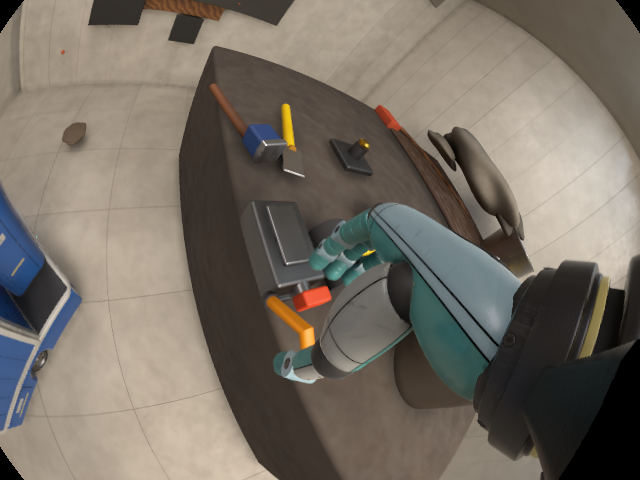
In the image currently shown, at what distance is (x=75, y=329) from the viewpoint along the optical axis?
18.95 inches

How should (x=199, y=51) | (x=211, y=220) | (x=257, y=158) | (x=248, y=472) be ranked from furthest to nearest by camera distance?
(x=199, y=51)
(x=248, y=472)
(x=211, y=220)
(x=257, y=158)

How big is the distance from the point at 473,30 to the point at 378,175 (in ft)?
7.621

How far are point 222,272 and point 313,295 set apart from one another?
0.313 meters

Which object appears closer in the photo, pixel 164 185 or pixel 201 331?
pixel 201 331

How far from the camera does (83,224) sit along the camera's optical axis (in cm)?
66.3

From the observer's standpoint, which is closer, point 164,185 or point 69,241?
point 69,241

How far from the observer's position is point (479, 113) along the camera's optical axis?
1.470m

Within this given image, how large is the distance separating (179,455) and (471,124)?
2.866 m

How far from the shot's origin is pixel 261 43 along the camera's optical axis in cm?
139.5

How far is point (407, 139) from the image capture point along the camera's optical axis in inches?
52.56

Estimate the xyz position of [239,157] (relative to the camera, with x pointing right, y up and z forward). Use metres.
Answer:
(-0.170, 0.174, 0.444)

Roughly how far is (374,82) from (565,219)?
2.390m

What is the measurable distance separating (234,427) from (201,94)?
1.376 meters

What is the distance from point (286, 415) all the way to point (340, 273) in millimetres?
315

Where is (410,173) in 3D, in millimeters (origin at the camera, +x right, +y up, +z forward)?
(459, 338, 1072)

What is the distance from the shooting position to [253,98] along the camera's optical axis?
59.7 cm

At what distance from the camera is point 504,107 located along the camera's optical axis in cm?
127.8

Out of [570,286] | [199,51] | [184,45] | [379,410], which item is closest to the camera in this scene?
[570,286]

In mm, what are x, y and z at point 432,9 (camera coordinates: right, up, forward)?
(1157, 2370, 1288)

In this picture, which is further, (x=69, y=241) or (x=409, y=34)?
(x=409, y=34)

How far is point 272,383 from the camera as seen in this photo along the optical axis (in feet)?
1.159

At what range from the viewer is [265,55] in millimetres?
1521
